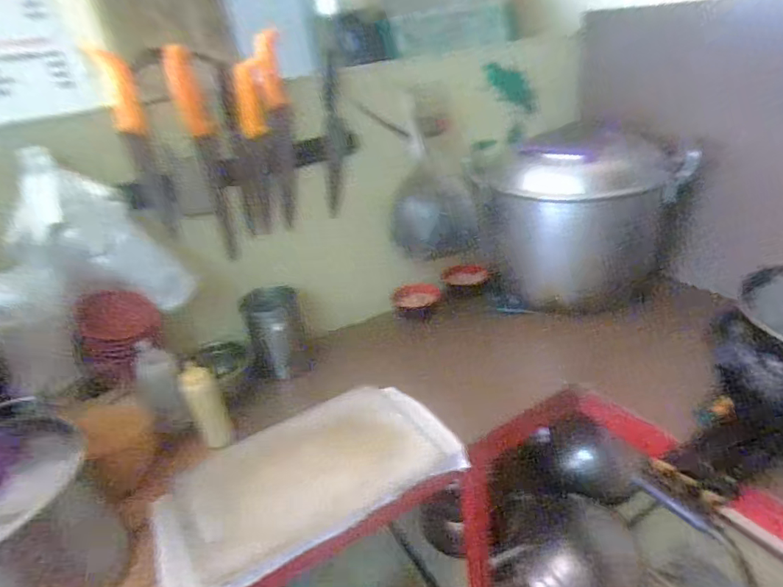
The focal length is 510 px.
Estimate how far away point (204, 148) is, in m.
0.910
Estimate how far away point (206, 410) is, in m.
0.881
